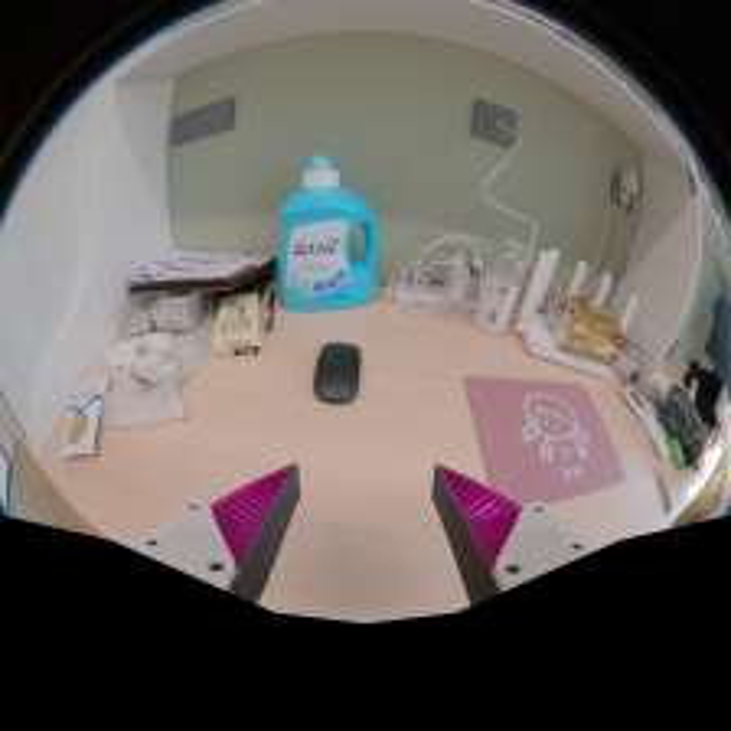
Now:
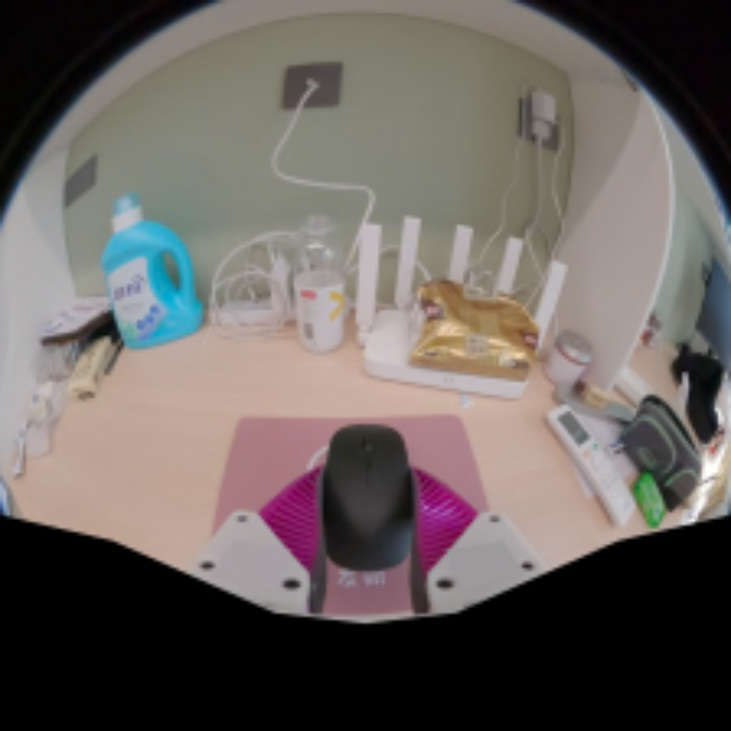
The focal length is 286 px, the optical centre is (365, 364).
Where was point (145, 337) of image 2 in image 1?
[318, 300]
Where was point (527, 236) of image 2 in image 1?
[605, 270]
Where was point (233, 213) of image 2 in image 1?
[416, 207]
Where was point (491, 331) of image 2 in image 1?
[599, 333]
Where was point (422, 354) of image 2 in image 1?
[568, 342]
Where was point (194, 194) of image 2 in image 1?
[379, 177]
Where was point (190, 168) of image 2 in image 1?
[380, 152]
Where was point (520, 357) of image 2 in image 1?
[614, 351]
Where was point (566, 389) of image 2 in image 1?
[628, 377]
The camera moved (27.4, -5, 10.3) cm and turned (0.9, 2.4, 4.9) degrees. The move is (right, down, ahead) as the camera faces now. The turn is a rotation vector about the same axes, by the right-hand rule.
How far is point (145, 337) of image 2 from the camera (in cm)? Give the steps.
Same point in image 1: (318, 300)
Lens distortion: too large to triangulate
Estimated depth ≈ 38.5 cm
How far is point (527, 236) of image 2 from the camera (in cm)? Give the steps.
Same point in image 1: (605, 270)
Lens distortion: too large to triangulate
Estimated depth ≈ 41.6 cm
